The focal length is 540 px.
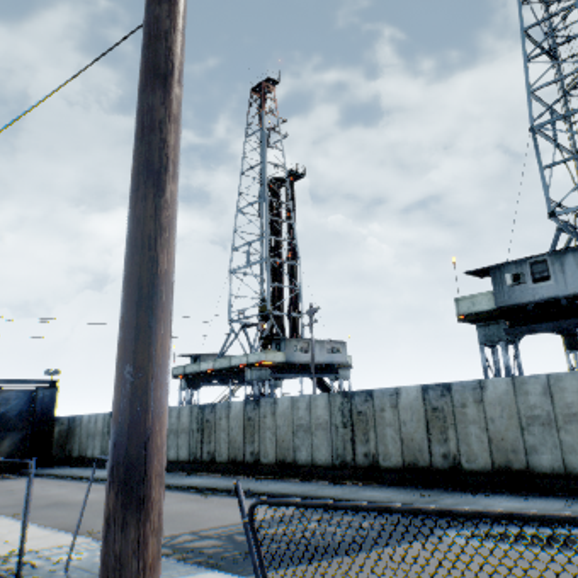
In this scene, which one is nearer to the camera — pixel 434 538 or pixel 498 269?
pixel 434 538

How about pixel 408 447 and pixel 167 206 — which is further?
pixel 408 447

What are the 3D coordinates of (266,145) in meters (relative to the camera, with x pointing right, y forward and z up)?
(-2.20, 52.17, 14.24)

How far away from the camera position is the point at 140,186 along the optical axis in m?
2.42

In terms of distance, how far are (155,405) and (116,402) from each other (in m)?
0.15

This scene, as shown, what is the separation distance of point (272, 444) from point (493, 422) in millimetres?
11526

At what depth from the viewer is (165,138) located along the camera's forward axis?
8.14ft

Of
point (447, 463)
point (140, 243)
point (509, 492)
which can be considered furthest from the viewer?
point (447, 463)

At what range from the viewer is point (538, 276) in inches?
840

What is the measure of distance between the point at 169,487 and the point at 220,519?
390 inches

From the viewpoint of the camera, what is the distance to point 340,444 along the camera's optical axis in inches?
933

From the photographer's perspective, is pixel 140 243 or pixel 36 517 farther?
pixel 36 517

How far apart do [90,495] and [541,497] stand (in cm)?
1925

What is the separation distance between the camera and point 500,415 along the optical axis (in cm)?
1843

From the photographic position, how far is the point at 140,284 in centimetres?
233

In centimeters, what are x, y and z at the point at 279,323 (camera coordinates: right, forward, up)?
(-73, 5340, -298)

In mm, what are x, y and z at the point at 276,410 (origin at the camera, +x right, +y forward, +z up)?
(-493, 27016, -5493)

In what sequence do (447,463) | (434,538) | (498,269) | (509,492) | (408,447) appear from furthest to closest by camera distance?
(498,269) → (408,447) → (447,463) → (509,492) → (434,538)

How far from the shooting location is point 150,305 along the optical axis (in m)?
2.32

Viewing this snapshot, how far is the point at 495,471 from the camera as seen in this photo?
1845cm

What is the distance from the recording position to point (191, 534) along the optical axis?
16.4m

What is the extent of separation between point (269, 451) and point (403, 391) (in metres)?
8.42

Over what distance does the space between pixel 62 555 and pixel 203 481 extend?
13.3 metres
